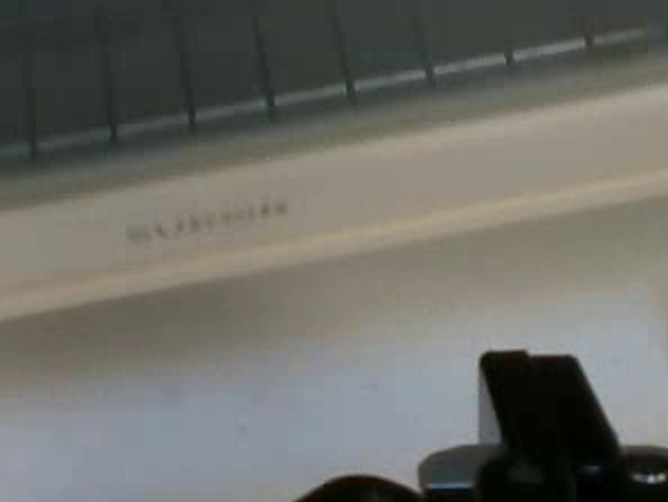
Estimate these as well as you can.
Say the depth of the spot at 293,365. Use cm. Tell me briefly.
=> The spot at 293,365 lies at roughly 42.9 centimetres from the camera.
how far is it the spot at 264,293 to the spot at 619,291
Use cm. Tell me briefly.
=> As the crow flies, the spot at 264,293 to the spot at 619,291 is 11.5 centimetres.
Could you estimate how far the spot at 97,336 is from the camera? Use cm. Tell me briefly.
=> The spot at 97,336 sits 44.3 centimetres from the camera.
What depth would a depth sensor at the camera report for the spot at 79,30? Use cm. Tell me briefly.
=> Relative to the camera, the spot at 79,30 sits at a depth of 43.7 centimetres.
